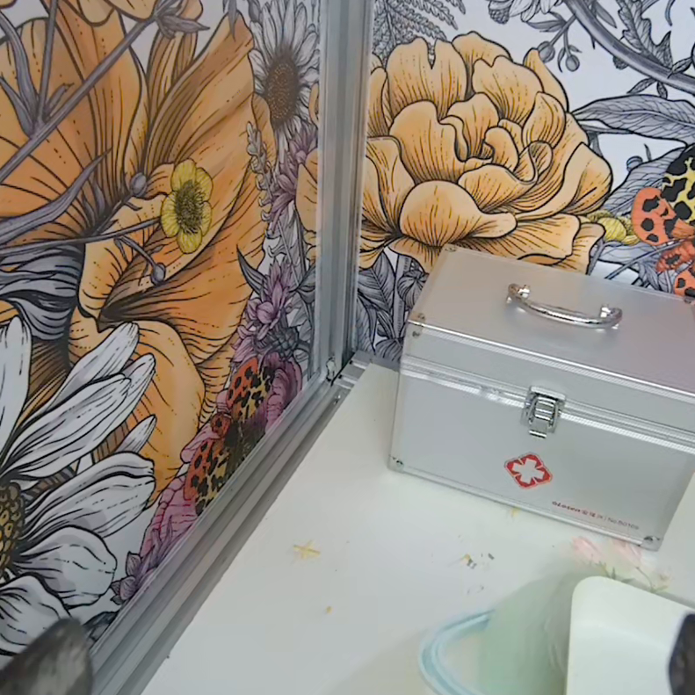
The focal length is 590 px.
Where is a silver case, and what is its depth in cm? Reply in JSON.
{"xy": [631, 381], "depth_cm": 45.8}
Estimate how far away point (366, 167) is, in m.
0.643
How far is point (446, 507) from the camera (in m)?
0.544
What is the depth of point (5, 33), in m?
0.274
